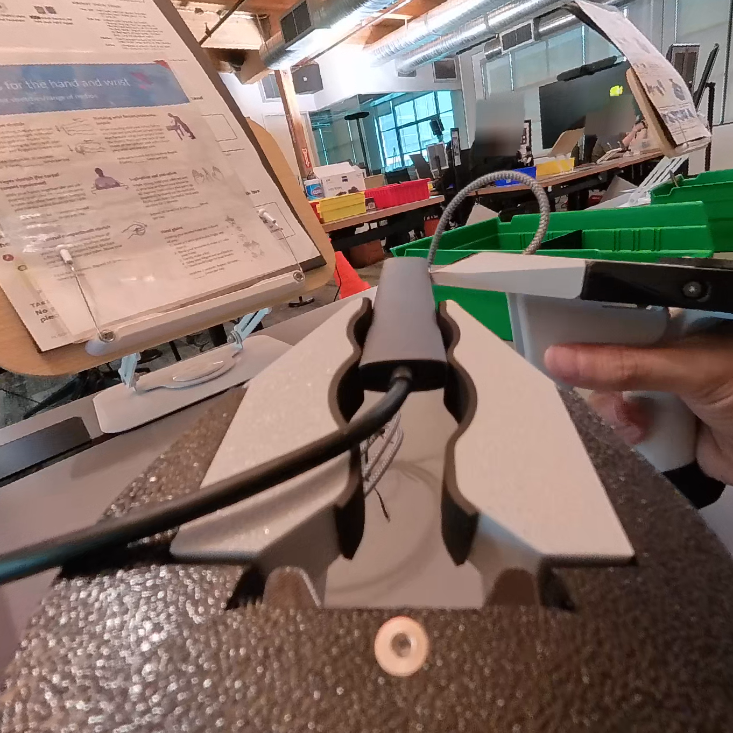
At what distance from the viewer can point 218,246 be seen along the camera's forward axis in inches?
18.34

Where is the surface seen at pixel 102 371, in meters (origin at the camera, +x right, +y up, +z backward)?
(-1.529, -0.025, -2.713)

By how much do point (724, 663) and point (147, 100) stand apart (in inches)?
23.77

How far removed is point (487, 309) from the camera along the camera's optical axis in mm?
459

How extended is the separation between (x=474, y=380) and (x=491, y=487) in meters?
0.030

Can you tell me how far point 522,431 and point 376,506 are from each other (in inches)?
8.05

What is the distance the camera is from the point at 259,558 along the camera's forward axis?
0.066 meters

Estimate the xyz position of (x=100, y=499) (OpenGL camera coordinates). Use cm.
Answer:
(-20.0, -10.0, -35.6)

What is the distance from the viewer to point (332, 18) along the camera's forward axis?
182.08 inches

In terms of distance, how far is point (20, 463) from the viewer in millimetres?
450

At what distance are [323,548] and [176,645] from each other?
0.078 feet

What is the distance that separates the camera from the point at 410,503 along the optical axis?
26.8 cm

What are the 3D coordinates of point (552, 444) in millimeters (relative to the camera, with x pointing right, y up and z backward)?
(36, -15, -80)

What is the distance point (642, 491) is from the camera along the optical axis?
0.070 m

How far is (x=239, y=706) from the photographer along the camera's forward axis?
48 millimetres

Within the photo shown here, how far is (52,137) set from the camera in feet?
1.390

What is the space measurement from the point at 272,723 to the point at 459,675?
20mm

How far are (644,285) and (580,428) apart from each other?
0.326 feet
